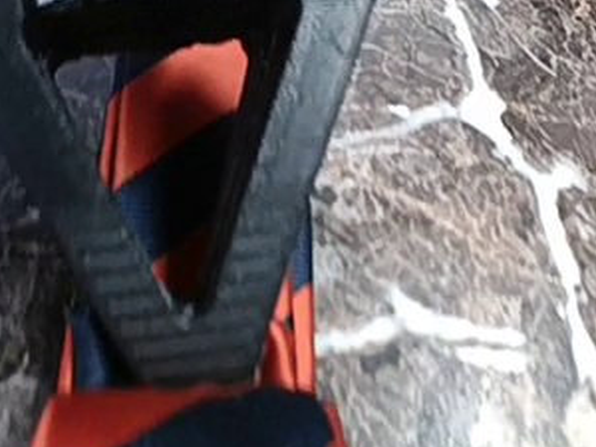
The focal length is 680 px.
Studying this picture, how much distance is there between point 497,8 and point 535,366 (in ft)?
0.405

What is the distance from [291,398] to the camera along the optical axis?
8.2 centimetres

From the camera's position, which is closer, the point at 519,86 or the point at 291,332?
the point at 291,332

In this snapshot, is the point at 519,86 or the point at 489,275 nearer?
the point at 489,275

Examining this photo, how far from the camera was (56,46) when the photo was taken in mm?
101

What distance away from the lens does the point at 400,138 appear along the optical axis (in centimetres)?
16.3

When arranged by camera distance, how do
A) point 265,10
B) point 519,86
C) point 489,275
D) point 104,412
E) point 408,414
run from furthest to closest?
point 519,86 > point 489,275 > point 408,414 > point 265,10 > point 104,412

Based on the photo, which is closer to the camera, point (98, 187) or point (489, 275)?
point (98, 187)

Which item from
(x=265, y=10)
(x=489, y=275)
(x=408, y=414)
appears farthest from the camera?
(x=489, y=275)

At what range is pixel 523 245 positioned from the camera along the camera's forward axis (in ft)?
0.487

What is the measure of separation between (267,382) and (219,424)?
3.0 cm

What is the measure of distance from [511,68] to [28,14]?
0.145 m

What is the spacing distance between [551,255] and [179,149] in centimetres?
8.5

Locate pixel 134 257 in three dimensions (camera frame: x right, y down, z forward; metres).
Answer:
(-0.023, 0.005, 0.093)

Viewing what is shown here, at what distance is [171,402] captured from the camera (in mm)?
77

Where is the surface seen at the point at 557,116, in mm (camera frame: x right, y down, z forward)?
(71, -30, 178)

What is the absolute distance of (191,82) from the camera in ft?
0.468

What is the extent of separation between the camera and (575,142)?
0.172m

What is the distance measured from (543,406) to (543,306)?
2.3cm

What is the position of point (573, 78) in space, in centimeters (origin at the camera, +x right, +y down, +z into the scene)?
(8.2, -4.3, 19.0)

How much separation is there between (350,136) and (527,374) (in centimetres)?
6.8

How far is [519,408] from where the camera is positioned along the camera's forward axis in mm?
124

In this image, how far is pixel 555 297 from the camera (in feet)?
0.463
